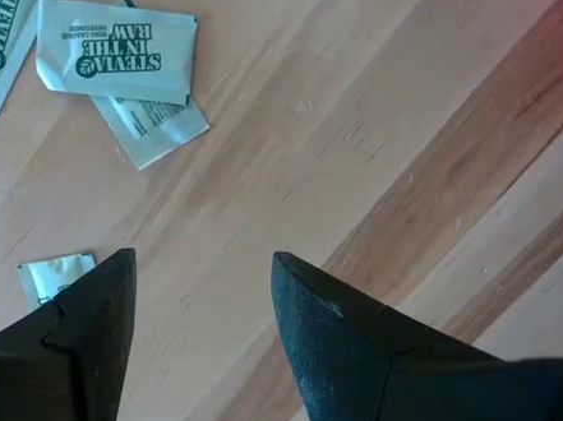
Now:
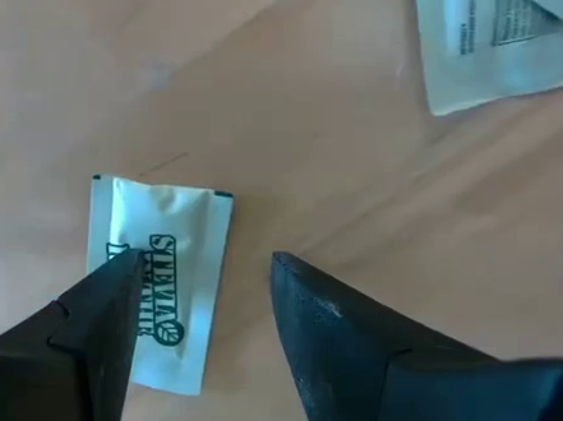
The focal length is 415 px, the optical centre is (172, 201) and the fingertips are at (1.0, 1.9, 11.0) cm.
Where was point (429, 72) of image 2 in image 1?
[128, 149]
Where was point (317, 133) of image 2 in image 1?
[92, 198]
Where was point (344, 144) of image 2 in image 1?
[108, 199]
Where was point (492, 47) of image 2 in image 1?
[155, 127]
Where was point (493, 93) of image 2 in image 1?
[168, 148]
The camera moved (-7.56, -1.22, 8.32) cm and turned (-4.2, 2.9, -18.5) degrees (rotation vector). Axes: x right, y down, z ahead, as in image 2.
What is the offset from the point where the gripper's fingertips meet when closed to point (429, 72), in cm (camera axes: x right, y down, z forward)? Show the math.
Match in image 1: (128, 149)
Lens distortion: small
Without the rotation = (128, 149) rotated by (4.2, -2.9, 18.5) degrees = (130, 103)
Parallax in x = 130 − 429 = -299 px
Pixels from centre = 130 − 172 = -42 px
Depth = (focal length × move right − pixels from centre × move ahead) ÷ parallax = (415 × (-7.56) − (-42) × 8.32) ÷ (-299) = (-3137.4 − (-349.44)) ÷ (-299) = -2787.96 ÷ (-299) = 9.3 cm
Right of the camera = (x − centre x) × depth ÷ focal length = (429 − 172) × 9.3 ÷ 415 = 5.8 cm
Down from the camera = (y − centre y) × depth ÷ focal length = (72 − 201) × 9.3 ÷ 415 = -2.9 cm
From the fingertips = (right, down, depth) − fingertips = (5.8, -2.9, 9.3) − (1.0, 1.9, 11.0) = (4.8, -4.8, -1.7) cm
Between the fingers? no
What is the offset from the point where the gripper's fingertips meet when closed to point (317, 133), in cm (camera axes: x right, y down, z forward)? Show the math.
Match in image 1: (92, 198)
Lens distortion: small
Without the rotation = (92, 198) rotated by (4.2, -2.9, 18.5) degrees = (80, 139)
Parallax in x = 80 − 317 = -237 px
Pixels from centre = 80 − 172 = -92 px
Depth = (focal length × move right − pixels from centre × move ahead) ÷ parallax = (415 × (-7.56) − (-92) × 8.32) ÷ (-237) = (-3137.4 − (-765.44)) ÷ (-237) = -2371.96 ÷ (-237) = 10.0 cm
Right of the camera = (x − centre x) × depth ÷ focal length = (317 − 172) × 10.0 ÷ 415 = 3.5 cm
Down from the camera = (y − centre y) × depth ÷ focal length = (133 − 201) × 10.0 ÷ 415 = -1.6 cm
From the fingertips = (right, down, depth) − fingertips = (3.5, -1.6, 10.0) − (1.0, 1.9, 11.0) = (2.5, -3.5, -1.0) cm
Between the fingers? no
